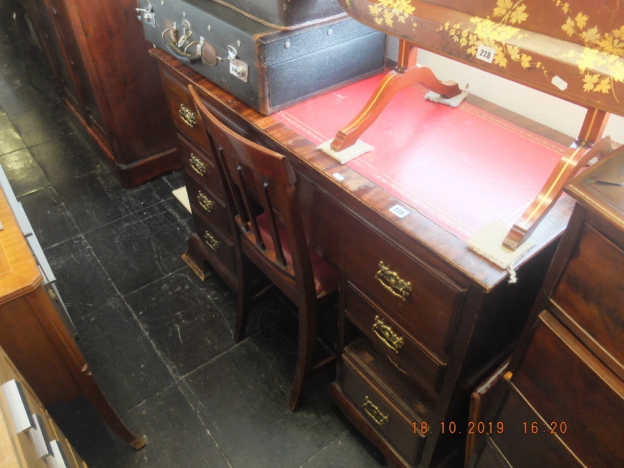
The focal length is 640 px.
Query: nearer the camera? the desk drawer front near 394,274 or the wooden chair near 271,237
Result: the desk drawer front
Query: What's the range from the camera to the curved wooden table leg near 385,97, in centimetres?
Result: roughly 142.8 centimetres
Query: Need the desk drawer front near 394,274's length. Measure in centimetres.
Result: roughly 42.2 centimetres
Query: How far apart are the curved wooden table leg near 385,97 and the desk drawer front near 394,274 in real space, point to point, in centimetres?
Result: roughly 40.4 centimetres
